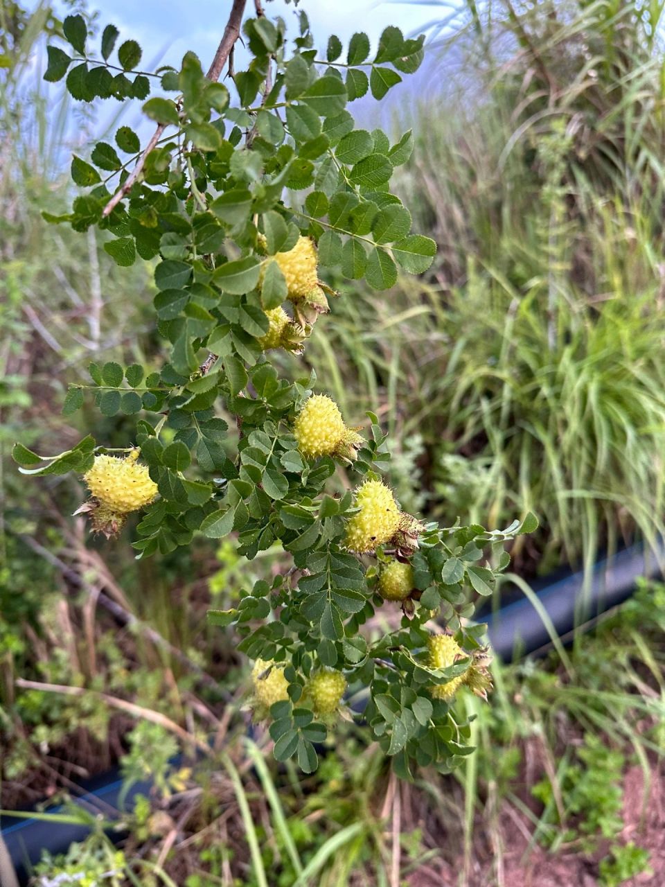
[request] How wide must the gripper open to fit around the yellow spiky fruit at (x=120, y=484), in centimetres? Return JSON.
[reply] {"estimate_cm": 3.5}
